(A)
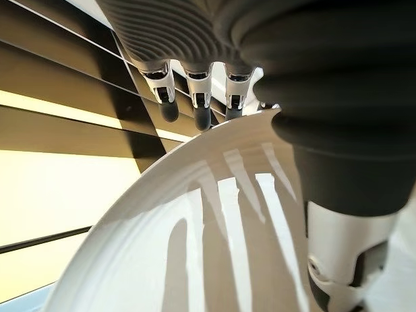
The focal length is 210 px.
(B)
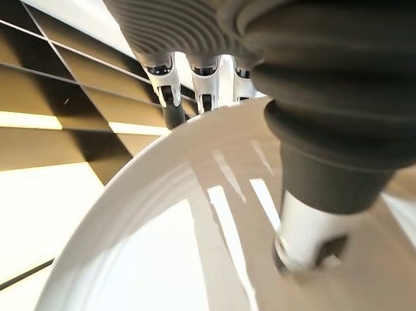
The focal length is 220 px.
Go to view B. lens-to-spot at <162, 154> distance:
5.6 inches
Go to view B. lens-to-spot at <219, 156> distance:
5.8 inches
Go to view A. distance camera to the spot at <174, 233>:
4.9 inches
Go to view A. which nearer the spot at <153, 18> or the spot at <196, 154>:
the spot at <153, 18>
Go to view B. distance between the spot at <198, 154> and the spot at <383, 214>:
4.3 inches
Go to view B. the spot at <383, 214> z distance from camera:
4.5 inches
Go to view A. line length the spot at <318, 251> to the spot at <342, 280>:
0.5 inches
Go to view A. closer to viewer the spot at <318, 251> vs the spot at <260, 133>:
the spot at <318, 251>
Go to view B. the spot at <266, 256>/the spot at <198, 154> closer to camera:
the spot at <266, 256>
